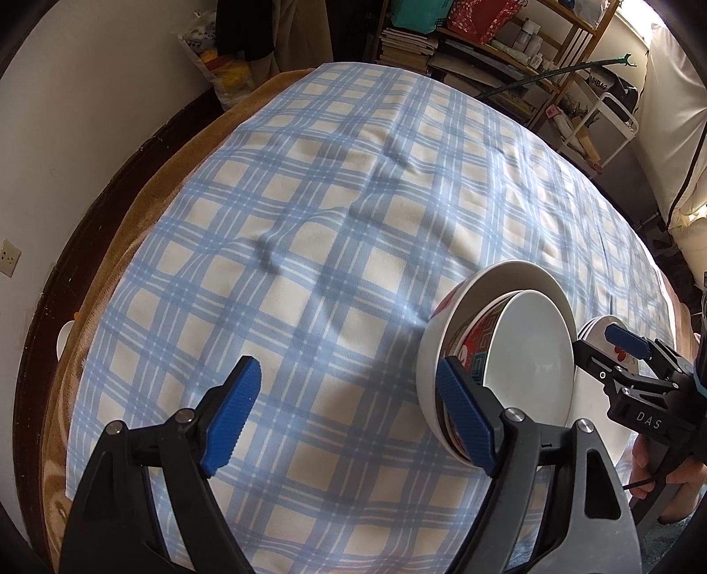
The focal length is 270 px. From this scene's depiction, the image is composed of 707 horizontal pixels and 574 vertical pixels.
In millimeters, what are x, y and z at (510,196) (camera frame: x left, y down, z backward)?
(-176, -100, -251)

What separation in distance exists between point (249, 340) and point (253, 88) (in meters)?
0.972

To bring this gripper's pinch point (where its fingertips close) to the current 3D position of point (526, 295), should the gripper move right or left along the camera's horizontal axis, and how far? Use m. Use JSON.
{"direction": "right", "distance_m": 0.102}

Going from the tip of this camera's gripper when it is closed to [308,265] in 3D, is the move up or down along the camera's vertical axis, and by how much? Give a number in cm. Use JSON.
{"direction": "up", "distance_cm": 5.1}

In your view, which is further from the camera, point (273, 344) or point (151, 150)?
point (151, 150)

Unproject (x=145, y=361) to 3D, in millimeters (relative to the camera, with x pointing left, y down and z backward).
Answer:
(157, 57, -161)

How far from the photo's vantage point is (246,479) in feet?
0.443

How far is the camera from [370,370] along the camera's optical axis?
176 mm

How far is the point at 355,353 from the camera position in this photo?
0.179 metres

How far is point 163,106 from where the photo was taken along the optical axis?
0.634 metres

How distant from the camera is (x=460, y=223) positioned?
0.216 m

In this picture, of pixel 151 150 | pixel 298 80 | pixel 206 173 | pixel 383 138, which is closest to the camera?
pixel 206 173

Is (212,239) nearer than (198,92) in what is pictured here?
Yes

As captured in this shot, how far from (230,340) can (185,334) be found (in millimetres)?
40

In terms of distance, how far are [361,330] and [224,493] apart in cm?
15.2

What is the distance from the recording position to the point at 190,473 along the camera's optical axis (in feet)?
0.149

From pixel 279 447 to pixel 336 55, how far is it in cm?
107.7

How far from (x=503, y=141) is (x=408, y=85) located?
0.161 meters

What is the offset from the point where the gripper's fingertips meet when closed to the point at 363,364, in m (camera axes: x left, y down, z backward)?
(-0.009, 0.016, -0.046)

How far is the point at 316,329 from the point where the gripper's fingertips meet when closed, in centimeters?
5.5

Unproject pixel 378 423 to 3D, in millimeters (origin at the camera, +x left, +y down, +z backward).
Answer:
(-19, 90, -165)

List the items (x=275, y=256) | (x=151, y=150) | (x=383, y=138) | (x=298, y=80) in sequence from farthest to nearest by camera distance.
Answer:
(x=151, y=150)
(x=298, y=80)
(x=383, y=138)
(x=275, y=256)

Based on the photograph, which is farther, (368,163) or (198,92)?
(198,92)

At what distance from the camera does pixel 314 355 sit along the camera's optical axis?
17.5cm

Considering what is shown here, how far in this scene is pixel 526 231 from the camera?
0.238m

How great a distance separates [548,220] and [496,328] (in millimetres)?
235

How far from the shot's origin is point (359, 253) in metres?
0.202
